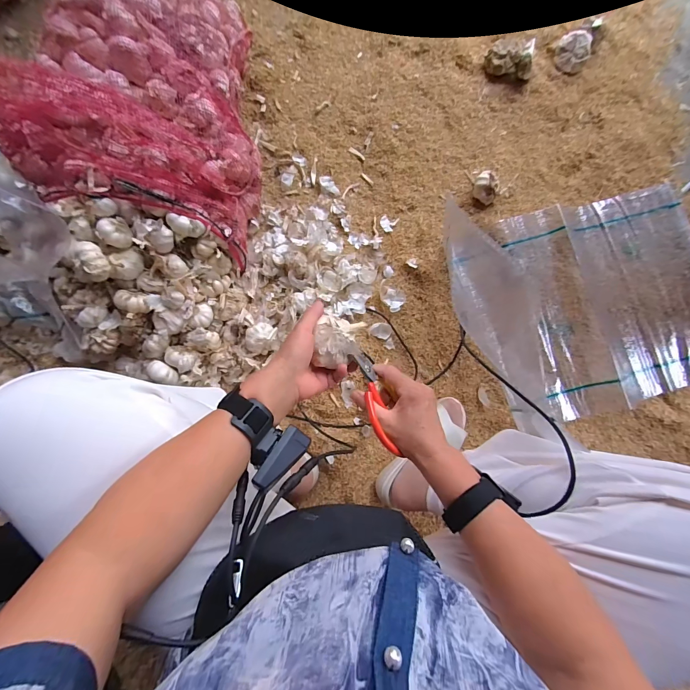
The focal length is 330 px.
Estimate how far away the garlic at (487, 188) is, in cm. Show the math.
Endpoints: (485, 170), (485, 207)
Physical size ≈ 8.0 cm
Apparent size = 207 - 170 = 37 px
Depth = focal length × physical size / apparent size = 330 × 8.0 / 37 = 71.4 cm
